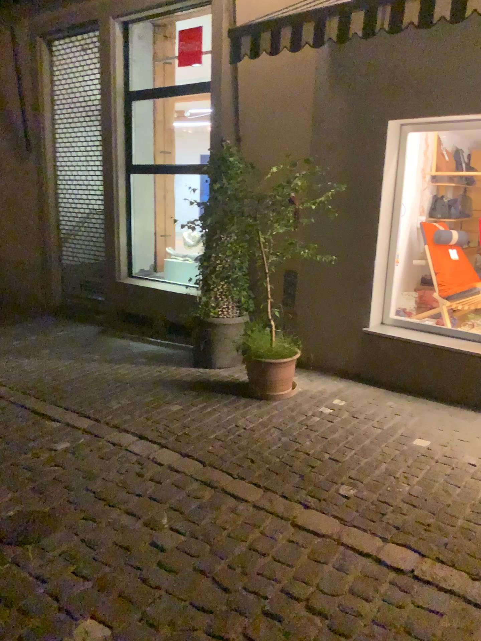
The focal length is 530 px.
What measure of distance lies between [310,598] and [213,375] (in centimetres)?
270

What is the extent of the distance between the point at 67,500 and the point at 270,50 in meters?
3.08

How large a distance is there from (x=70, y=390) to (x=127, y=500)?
6.32 ft

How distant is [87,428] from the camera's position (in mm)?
3881

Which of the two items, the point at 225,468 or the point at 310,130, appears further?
the point at 310,130

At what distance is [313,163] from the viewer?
478 cm

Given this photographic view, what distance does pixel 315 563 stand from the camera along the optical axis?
246cm

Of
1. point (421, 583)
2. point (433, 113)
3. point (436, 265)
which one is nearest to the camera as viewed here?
point (421, 583)

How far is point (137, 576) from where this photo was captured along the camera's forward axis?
2354 mm

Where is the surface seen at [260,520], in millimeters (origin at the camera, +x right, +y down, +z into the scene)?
(110, 1087, 2791)

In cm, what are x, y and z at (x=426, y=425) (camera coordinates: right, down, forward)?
(133, 80, 380)

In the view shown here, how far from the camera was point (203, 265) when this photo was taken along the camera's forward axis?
4.52m

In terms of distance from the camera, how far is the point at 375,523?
108 inches

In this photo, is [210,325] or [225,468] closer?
[225,468]

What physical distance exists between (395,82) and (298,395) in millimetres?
2652

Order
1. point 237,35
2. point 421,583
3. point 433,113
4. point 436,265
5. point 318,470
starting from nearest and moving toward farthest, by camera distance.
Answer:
point 421,583 → point 318,470 → point 237,35 → point 433,113 → point 436,265

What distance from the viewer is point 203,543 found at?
260 cm

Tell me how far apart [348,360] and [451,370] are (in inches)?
37.1

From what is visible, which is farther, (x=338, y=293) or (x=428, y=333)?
(x=338, y=293)

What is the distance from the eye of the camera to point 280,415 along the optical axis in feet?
13.3

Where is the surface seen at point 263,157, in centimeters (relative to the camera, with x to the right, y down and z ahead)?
(22, -143, 490)

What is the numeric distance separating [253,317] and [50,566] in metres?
2.74

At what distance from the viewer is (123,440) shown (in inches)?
145
